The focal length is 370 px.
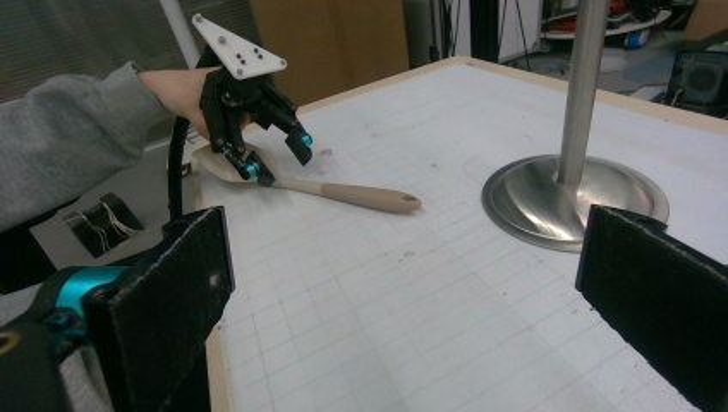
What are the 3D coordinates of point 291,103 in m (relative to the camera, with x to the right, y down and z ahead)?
(-0.086, -0.121, 0.444)

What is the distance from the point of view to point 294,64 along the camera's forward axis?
198.2 cm

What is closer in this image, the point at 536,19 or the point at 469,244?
the point at 469,244

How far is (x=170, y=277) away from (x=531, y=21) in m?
2.783

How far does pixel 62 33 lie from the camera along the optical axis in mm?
2218

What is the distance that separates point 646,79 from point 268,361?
2.585 metres

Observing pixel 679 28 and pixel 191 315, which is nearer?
pixel 191 315

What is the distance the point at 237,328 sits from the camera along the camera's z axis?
28.5cm

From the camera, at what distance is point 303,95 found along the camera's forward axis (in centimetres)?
207.7

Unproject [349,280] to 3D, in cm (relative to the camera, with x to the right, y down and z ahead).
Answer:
(-1.1, 6.1, 30.4)

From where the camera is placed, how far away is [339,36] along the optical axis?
198.6cm

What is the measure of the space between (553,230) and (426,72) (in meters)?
0.494

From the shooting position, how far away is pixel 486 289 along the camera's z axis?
0.887ft

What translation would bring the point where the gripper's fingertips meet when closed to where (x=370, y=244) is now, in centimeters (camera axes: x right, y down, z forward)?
(-0.3, 2.9, 22.4)

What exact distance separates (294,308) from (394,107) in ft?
1.320

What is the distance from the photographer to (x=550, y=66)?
2.517 meters

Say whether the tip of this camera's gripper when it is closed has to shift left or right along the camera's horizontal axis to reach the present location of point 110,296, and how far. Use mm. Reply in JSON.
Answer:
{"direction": "left", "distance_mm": 46}

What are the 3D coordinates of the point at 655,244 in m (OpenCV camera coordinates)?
(0.056, 0.008, 0.072)

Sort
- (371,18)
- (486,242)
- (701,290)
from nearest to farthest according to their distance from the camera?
(701,290) < (486,242) < (371,18)

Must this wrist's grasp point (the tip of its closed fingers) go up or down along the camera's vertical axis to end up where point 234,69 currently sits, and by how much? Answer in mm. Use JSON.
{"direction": "up", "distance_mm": 135}

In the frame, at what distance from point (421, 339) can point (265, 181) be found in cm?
26.0

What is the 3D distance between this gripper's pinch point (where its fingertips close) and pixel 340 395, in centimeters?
15.9

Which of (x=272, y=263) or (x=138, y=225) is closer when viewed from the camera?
(x=272, y=263)

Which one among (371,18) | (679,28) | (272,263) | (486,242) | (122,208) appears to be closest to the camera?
(486,242)

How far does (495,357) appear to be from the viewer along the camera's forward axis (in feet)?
0.745

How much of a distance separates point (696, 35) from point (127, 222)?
3.335 m

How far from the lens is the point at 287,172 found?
19.02 inches
